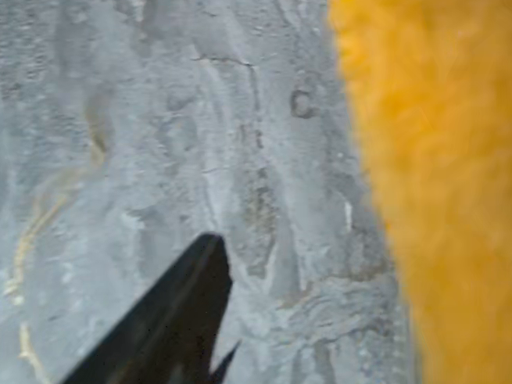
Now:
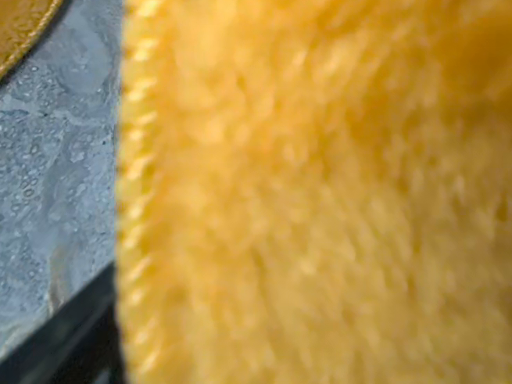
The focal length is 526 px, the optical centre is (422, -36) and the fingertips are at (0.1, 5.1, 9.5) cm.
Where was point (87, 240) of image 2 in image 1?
[116, 88]
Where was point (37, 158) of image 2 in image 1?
[37, 27]
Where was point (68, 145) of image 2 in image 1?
[66, 9]
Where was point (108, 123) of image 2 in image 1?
out of view
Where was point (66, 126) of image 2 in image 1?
out of view
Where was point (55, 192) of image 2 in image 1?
[67, 53]
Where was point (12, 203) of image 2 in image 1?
[26, 71]
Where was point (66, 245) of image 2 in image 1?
[96, 97]
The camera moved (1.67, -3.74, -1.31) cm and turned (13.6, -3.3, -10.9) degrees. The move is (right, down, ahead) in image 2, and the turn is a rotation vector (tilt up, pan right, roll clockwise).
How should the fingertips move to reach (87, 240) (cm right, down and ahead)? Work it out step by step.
Match in image 1: (116, 88)
Lens distortion: small, but non-square pixels can throw off triangulation
Depth by eye ≈ 24.5 cm
Right of the camera ≈ -15.6 cm
Down from the camera ≈ 12.0 cm
Offset = (right, down, depth) − fingertips = (-15.6, 12.0, 24.5) − (0.1, 5.1, 9.5) = (-15.7, 6.9, 15.0) cm
If I closed now, would that point be between the fingertips? no
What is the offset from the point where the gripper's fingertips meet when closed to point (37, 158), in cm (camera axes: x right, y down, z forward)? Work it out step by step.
Match in image 1: (37, 27)
Lens distortion: small, but non-square pixels can throw off triangulation
Depth by eye ≈ 26.2 cm
Right of the camera ≈ -19.2 cm
Down from the camera ≈ 9.0 cm
Offset = (right, down, depth) − fingertips = (-19.2, 9.0, 26.2) − (0.1, 5.1, 9.5) = (-19.3, 3.9, 16.7) cm
If I closed now, would that point be between the fingertips? no
